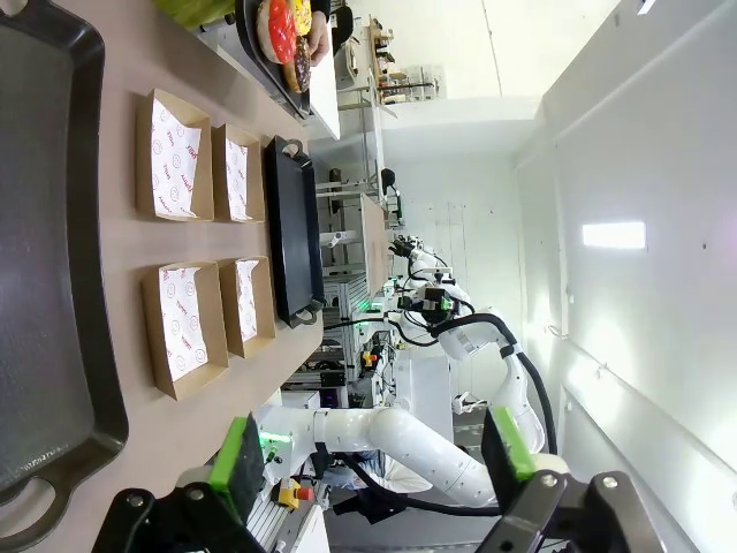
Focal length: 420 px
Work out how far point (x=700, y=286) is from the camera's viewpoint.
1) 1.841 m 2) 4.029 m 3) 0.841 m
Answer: 1)
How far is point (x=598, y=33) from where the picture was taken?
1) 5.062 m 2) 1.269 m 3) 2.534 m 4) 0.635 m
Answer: 3)
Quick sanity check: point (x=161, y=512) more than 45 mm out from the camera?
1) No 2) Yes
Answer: 2)
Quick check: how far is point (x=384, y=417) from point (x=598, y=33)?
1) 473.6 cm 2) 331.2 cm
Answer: 2)
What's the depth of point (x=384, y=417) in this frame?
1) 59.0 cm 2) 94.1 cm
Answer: 2)
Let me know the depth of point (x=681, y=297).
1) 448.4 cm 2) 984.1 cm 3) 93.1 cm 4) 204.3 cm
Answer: 4)
